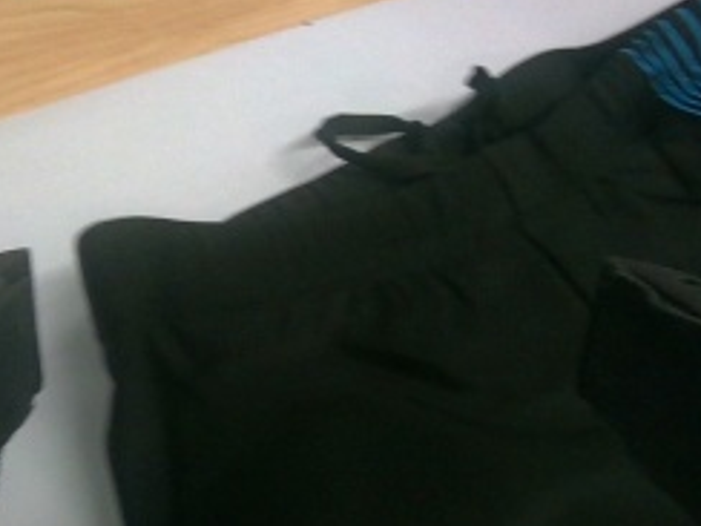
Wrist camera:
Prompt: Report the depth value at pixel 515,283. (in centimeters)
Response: about 20.7 centimeters

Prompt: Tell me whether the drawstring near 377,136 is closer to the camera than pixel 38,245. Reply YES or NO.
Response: NO

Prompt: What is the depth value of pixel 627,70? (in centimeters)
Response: about 27.7 centimeters

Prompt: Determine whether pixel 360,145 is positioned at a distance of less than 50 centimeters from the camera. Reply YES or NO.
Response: YES

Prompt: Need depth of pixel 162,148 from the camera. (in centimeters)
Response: about 20.5 centimeters

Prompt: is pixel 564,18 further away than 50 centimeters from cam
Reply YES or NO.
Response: NO

